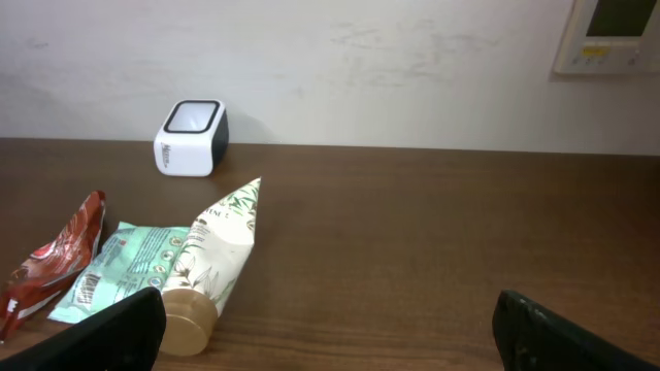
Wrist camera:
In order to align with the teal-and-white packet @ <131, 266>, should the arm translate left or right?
left
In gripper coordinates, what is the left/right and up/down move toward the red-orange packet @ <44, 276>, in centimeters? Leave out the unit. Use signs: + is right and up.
[-26.1, -13.3]
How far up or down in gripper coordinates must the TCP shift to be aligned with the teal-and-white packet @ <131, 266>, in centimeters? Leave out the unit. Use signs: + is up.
-12.0
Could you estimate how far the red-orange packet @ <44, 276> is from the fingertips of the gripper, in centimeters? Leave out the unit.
33.8
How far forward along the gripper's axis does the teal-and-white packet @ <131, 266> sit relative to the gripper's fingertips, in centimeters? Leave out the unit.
16.8
